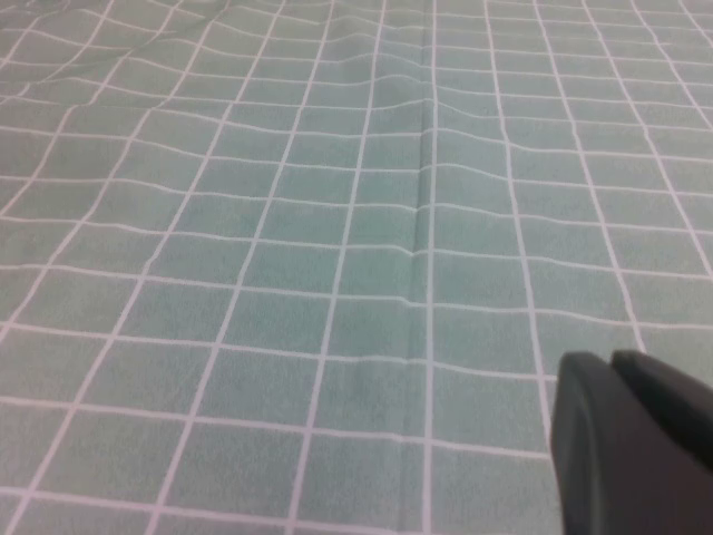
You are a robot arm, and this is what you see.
what's the real distance pixel (174, 140) to pixel (440, 383)
Give it in mm. -> 249
I need the actual distance from pixel (534, 463) to pixel (335, 392), not the on-screen one. Give it in mm. -> 82
Which sits closer to the camera, pixel (440, 383) or pixel (489, 84), in this frame? -> pixel (440, 383)
What distance is pixel (534, 463) from the camera at? Give it in mm. -> 256
If you measured straight from pixel (643, 97) to pixel (284, 321) with a ruler, what would you get? Give it in mm. -> 344
What's the range from the camera to pixel (284, 321)? Give it in mm. -> 310
how far away is pixel (335, 392) from the camera in this shot
Give it in mm. -> 279
Depth-wise, pixel (643, 97) or pixel (174, 140): which comes first? -> pixel (174, 140)
